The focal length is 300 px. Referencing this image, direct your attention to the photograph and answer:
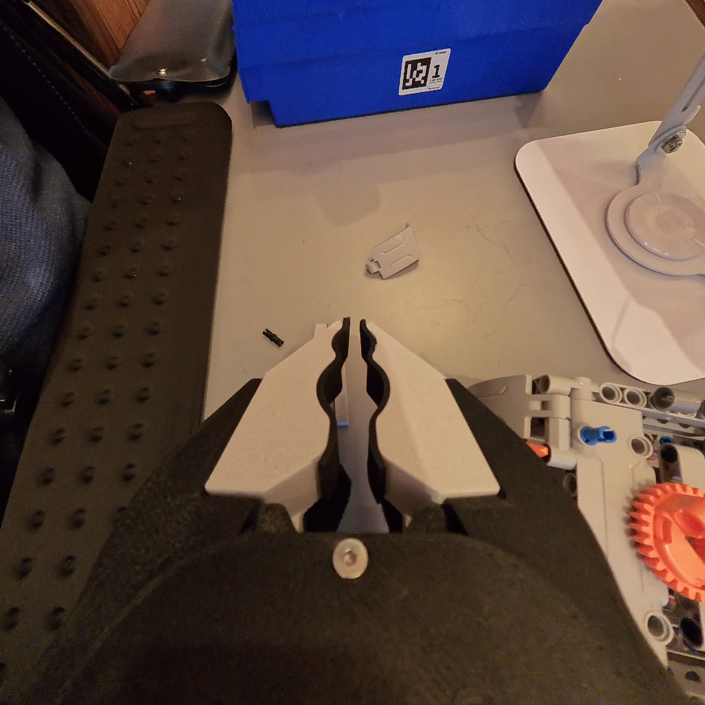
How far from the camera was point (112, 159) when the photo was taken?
9.67 inches

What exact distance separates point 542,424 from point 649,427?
0.037 metres

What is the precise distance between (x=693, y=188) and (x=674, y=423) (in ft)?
0.889

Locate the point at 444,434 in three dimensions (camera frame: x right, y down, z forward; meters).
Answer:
(0.023, 0.021, 0.076)

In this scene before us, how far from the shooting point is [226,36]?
0.301 metres

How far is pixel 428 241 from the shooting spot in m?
0.241

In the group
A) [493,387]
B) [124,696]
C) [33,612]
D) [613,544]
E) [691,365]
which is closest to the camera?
[124,696]

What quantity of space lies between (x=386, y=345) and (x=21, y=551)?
0.217 meters

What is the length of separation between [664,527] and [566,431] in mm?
32

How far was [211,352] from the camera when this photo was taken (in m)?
0.214

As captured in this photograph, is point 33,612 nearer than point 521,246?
Yes

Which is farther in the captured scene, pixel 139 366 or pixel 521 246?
pixel 521 246

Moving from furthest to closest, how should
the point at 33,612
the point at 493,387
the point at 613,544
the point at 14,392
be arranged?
the point at 14,392 > the point at 33,612 > the point at 493,387 > the point at 613,544

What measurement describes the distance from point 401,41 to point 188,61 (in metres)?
0.201

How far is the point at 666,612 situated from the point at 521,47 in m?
0.372

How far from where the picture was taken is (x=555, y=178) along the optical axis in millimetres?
255

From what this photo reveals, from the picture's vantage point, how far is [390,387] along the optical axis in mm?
92

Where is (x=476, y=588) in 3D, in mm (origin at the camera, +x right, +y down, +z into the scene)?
(19, 36, 46)

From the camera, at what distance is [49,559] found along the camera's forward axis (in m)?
0.157

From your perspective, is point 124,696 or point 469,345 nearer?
point 124,696

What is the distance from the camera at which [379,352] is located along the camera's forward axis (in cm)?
10.7

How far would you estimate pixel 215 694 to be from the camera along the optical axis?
0.037 meters

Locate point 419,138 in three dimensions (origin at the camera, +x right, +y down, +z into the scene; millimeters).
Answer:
(62, -198, 277)
